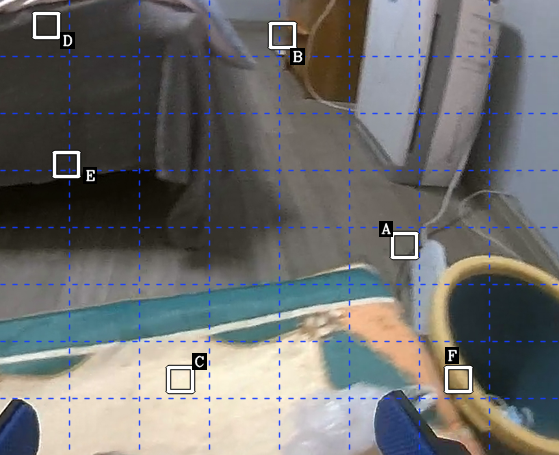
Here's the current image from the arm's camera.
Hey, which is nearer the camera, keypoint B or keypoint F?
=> keypoint F
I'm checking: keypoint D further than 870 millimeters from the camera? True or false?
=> false
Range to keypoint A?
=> 925 millimeters
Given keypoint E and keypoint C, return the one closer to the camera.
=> keypoint C
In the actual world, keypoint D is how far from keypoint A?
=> 853 millimeters
